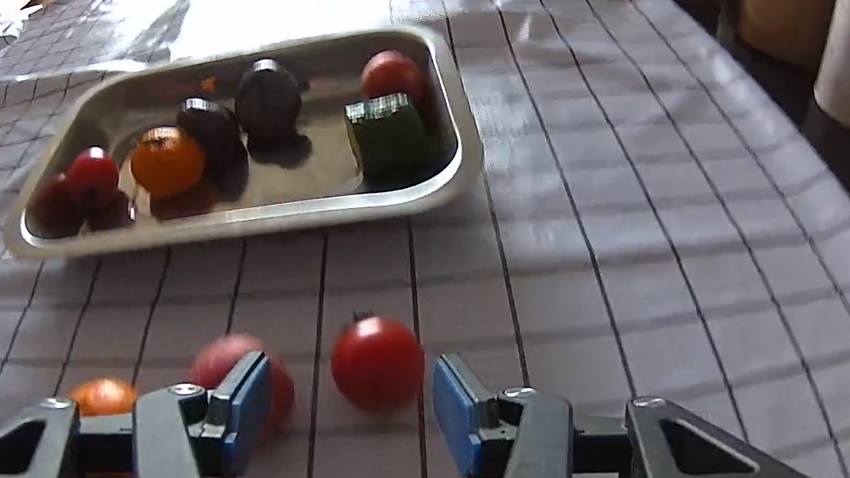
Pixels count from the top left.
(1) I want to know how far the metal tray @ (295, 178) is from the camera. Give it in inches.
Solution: That's 12.8 inches.
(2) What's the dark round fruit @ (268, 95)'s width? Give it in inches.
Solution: I'd say 1.6 inches.
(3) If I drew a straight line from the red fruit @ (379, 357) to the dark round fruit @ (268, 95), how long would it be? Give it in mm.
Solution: approx 197 millimetres
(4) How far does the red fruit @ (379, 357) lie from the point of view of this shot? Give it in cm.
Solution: Approximately 20.1 centimetres.
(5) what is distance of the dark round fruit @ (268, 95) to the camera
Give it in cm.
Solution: Roughly 34.4 centimetres.
